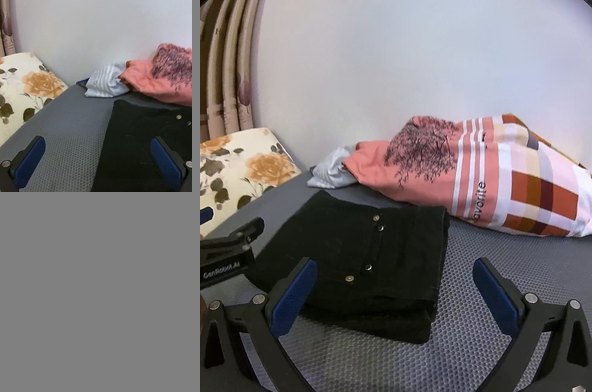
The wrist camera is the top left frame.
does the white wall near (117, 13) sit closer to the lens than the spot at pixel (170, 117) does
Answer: no
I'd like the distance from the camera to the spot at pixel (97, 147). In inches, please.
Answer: 9.1 in
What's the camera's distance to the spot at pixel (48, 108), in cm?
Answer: 38.1 cm
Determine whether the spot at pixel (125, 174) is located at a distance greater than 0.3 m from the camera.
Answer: no
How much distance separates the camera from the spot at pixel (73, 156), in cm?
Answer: 21.5 cm
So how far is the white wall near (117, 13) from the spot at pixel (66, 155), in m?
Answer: 0.502 m
